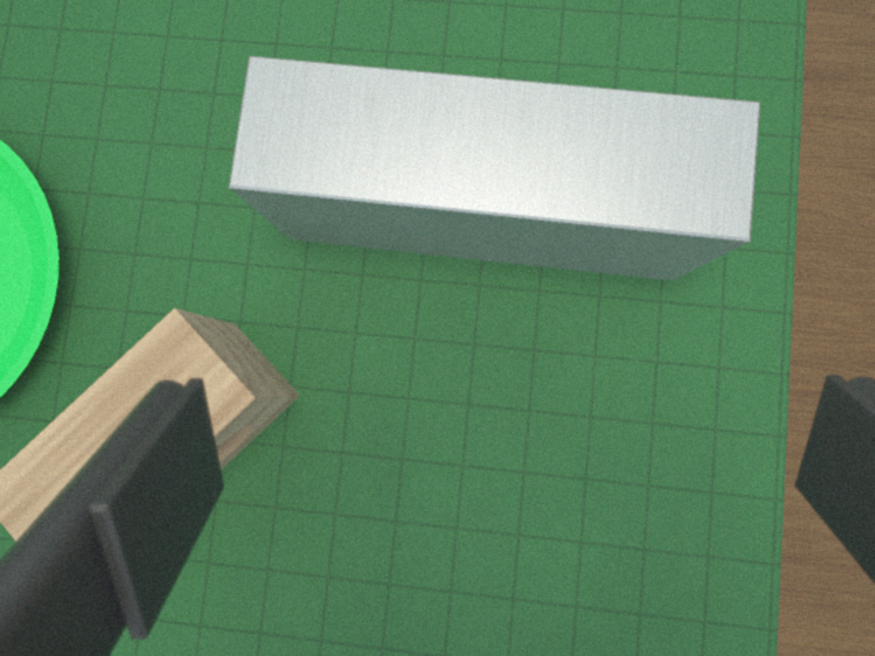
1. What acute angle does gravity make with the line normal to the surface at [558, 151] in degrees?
0
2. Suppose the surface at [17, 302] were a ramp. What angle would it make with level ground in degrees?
0
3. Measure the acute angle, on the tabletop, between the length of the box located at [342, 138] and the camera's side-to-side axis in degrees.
7
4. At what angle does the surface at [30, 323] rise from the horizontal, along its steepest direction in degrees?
35
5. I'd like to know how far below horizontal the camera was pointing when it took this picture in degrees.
84
